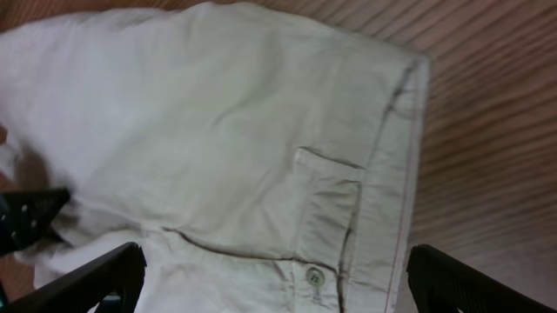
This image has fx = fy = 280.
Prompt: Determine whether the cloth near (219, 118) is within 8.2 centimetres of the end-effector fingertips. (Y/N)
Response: N

